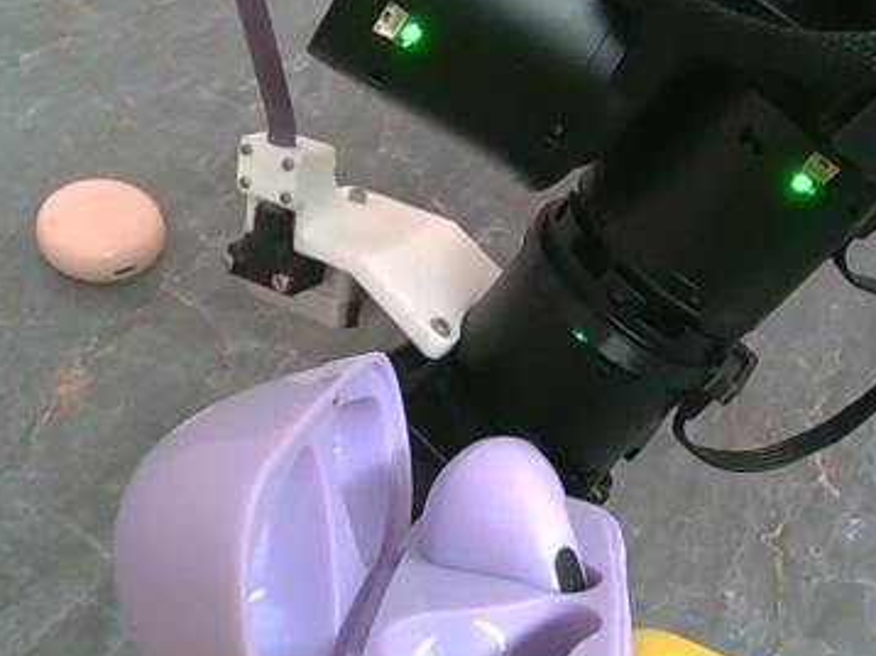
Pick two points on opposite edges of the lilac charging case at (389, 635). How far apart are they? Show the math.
True span ≈ 3.5 cm
Edge pixels: (135, 635), (630, 635)
Apparent span = 630 − 135 = 495 px
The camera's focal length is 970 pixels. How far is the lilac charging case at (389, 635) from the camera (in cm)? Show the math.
Distance = focal length × true span ÷ apparent span = 970 × 3.5 ÷ 495 = 6.9 cm
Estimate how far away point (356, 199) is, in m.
0.293
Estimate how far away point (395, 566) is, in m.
0.086
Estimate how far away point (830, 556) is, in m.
0.388
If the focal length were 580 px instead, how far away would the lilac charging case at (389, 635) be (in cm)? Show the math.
Distance = focal length × true span ÷ apparent span = 580 × 3.5 ÷ 495 = 4.1 cm
